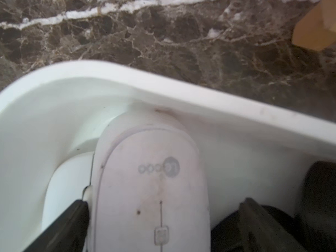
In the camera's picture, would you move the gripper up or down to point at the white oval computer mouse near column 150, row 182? Up
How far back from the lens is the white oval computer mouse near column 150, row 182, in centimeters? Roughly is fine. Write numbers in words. Eight centimetres
